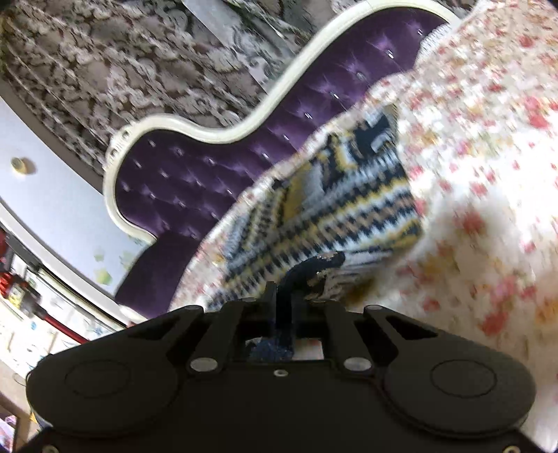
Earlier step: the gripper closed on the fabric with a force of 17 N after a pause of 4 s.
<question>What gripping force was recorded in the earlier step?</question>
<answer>17 N</answer>
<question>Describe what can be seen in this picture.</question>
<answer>A black gripper is over a bed with a floral cover, where a striped knit garment lies in front of a tufted purple headboard with a cream frame.</answer>
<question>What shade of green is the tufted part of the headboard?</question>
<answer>The tufted part isn't green; it is dark purple.</answer>
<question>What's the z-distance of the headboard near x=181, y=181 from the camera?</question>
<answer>83.1 cm</answer>
